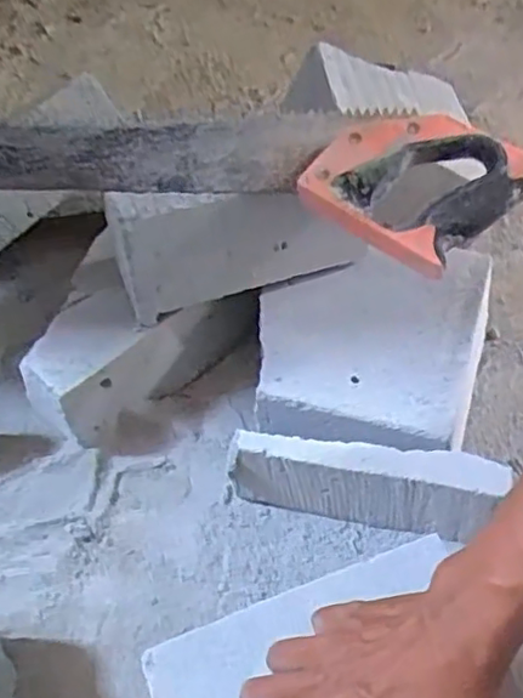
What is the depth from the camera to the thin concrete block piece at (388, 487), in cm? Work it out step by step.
Edge pixels: (231, 455), (498, 504)
Actual size across the line of sight ≈ 20.2 cm
Size in the image = √((498 − 231)² + (504 − 455)²) = 271 px
Focal length ≈ 720 px
Distance from the camera = focal length × actual size / size in the image = 720 × 20.2 / 271 = 53.7 cm
